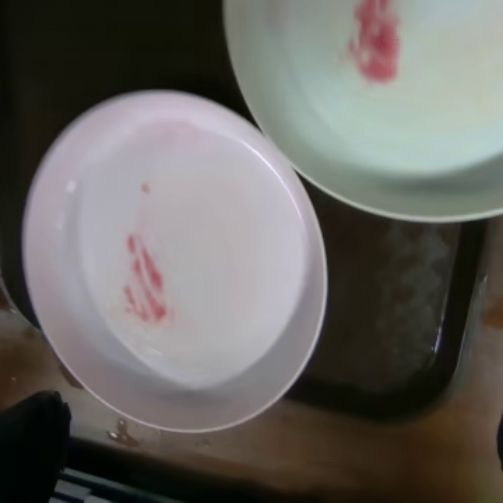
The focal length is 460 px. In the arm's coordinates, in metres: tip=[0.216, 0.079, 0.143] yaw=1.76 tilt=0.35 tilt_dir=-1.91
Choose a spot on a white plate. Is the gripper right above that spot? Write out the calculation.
White plate: pixel (175, 256)
Going straight down, the gripper lands at: (373, 246)
Error right in the picture ≈ -0.118 m
Error up in the picture ≈ -0.015 m
Picture right, in the arm's axes = (cos(yaw), sin(yaw)) = (cos(1.76), sin(1.76)) = (-0.188, 0.982)
Picture up, in the arm's axes = (-sin(yaw), cos(yaw)) = (-0.982, -0.188)
Move = error right · picture right + error up · picture up = -0.118 · (-0.188, 0.982) + (-0.015) · (-0.982, -0.188) = (0.037, -0.113) m
Target = tip + move = (0.216, 0.079) + (0.037, -0.113) = (0.253, -0.034) m
Length of the move = √(0.037² + (-0.113)²) = 0.119 m
Lined up (within 0.02 m)? 0.119 ≥ 0.02, so no
